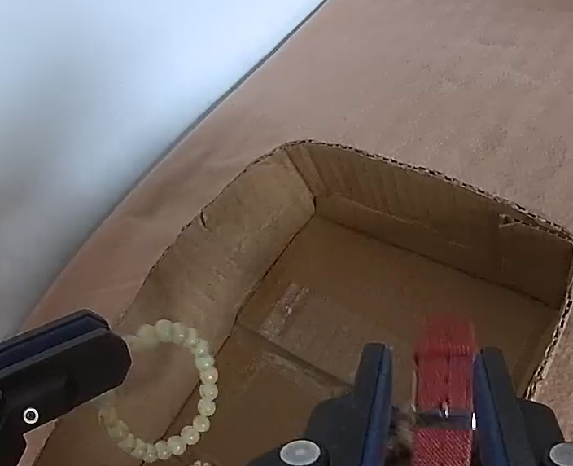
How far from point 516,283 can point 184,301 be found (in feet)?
0.54

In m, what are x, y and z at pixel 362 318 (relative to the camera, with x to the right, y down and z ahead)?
(0.037, 0.043, 0.245)

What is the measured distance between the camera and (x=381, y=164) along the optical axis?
0.732 feet

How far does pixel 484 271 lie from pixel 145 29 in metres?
0.31

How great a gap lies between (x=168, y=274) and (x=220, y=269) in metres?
0.03

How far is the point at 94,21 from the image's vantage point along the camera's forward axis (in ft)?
1.12

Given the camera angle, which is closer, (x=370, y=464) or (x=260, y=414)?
(x=370, y=464)

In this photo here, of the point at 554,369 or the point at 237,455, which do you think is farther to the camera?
the point at 237,455

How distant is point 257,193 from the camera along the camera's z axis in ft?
0.87

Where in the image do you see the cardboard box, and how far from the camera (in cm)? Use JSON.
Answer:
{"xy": [337, 167], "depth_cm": 24.9}

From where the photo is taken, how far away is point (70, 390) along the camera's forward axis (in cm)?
13.1

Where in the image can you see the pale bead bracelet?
[174, 394]

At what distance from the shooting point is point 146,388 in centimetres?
24.7

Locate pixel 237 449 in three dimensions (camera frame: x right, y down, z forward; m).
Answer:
(-0.029, 0.105, 0.232)

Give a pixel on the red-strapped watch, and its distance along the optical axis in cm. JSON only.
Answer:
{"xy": [443, 407], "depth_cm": 14.4}

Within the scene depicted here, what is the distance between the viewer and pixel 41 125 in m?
0.35

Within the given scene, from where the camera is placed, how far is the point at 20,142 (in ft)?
1.12

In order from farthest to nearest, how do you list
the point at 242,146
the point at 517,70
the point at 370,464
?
1. the point at 242,146
2. the point at 517,70
3. the point at 370,464

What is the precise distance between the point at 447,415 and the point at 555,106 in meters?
0.23

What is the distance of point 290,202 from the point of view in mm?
283
